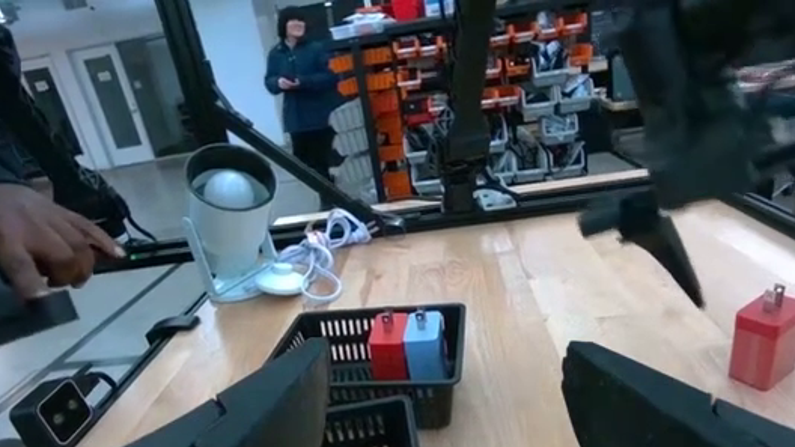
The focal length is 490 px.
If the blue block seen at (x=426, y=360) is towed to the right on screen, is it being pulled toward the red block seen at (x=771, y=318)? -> Yes.
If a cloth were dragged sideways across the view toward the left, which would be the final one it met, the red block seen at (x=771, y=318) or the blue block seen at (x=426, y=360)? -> The blue block.
